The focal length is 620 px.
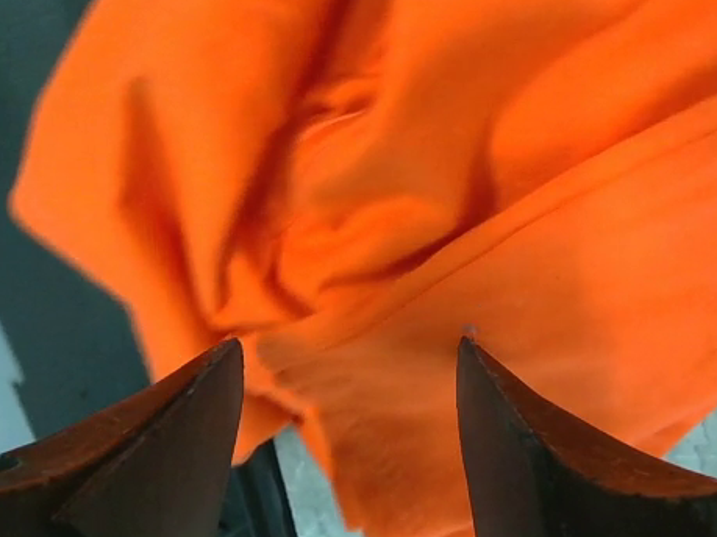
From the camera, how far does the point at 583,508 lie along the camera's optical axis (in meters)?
0.059

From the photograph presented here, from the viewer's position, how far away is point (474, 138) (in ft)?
0.433

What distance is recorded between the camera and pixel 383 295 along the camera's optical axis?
0.145 m

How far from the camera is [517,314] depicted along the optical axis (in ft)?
0.478

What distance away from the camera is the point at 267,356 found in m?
0.158

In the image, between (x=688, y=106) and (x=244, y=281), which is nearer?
(x=688, y=106)

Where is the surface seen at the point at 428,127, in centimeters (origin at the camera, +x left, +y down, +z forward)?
(-1.4, -2.7, 11.9)

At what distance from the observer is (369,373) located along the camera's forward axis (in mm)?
157

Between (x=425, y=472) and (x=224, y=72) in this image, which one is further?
(x=425, y=472)

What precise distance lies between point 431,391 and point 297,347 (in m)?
0.037

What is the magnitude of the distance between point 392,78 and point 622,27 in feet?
0.179

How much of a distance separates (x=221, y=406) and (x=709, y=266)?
0.377 feet

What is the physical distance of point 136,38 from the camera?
0.120 meters

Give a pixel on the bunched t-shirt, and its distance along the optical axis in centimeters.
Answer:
(528, 142), 13.8 centimeters

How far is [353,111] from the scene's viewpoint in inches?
5.21

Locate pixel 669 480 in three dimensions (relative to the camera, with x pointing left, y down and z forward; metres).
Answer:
(-0.035, 0.024, 0.067)

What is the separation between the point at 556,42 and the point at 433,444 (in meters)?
0.108
